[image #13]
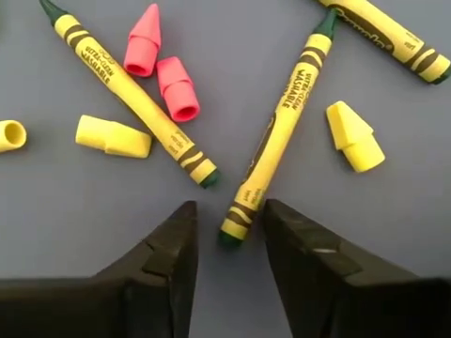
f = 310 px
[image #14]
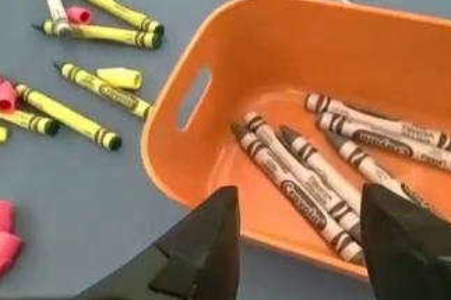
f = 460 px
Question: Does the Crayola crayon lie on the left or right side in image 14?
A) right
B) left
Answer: B)

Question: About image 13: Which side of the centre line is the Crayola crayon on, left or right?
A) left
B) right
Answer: B)

